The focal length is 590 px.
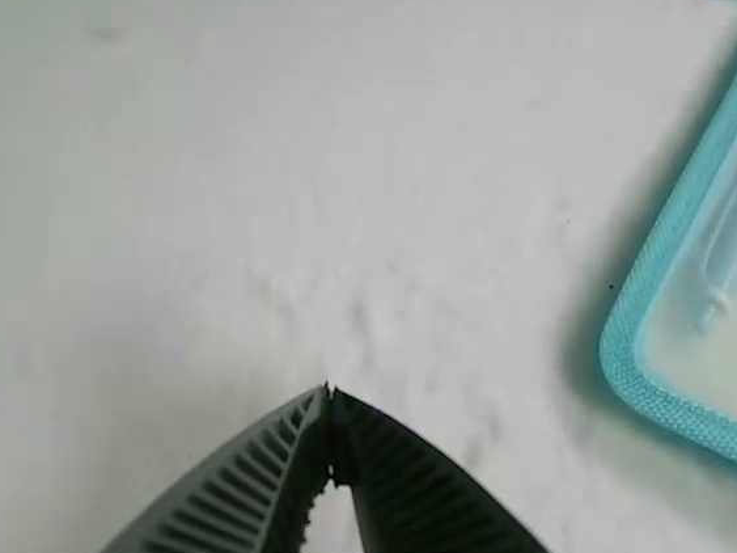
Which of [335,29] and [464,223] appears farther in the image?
[335,29]

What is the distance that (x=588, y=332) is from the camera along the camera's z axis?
0.621 feet

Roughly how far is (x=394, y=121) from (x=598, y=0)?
0.369 ft

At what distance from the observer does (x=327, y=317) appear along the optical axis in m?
0.205

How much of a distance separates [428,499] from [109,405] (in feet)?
0.464

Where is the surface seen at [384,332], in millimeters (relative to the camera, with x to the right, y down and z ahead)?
(5, 19, 199)

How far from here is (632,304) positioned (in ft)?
0.619

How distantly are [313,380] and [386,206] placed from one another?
0.074 meters

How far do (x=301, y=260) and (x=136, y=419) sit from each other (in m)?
0.078

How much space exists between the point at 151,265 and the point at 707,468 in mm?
197

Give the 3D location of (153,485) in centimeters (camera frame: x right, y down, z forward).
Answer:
(-6.7, 6.5, 18.3)

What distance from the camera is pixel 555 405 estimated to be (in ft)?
0.586

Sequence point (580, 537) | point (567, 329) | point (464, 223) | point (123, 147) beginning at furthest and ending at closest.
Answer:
point (123, 147)
point (464, 223)
point (567, 329)
point (580, 537)

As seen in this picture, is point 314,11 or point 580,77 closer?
point 580,77

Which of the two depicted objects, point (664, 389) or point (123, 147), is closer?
point (664, 389)

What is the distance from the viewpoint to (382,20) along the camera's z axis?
0.286 metres

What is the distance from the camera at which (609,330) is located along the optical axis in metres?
0.185

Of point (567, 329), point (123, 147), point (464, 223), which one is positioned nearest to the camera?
point (567, 329)

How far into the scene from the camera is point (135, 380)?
0.203 metres

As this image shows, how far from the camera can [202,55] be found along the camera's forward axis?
0.292 meters

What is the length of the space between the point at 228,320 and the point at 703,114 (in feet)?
0.641

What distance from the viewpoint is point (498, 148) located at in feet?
0.767

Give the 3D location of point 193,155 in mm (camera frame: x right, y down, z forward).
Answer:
(-76, -53, 257)
